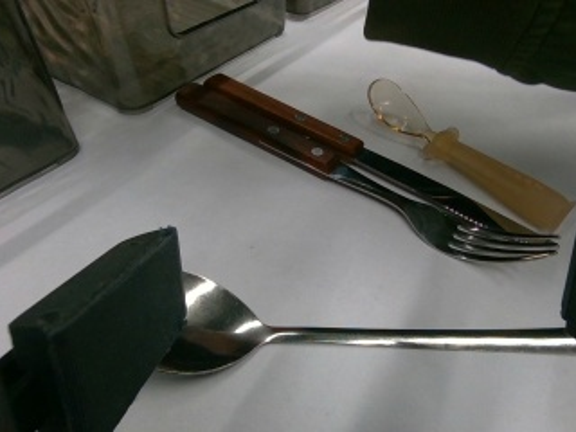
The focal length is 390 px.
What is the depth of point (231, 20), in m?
0.24
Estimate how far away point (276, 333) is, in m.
0.14
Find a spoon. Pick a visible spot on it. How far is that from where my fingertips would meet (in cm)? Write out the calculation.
Where the fingertips would meet: pixel (371, 242), depth ~ 11.4 cm
Spoon: pixel (522, 193), depth ~ 19.1 cm
Ahead = object depth - fingertip depth = 19.1 - 11.4 = 7.7 cm
Right of the fingertips ~ 8.1 cm
Down from the fingertips ~ -1.9 cm
Total distance = sqrt(ahead**2 + right**2 + down**2) = sqrt(7.7**2 + 8.1**2 + (-1.9)**2) = 11.3 cm
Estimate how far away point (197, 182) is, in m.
0.18
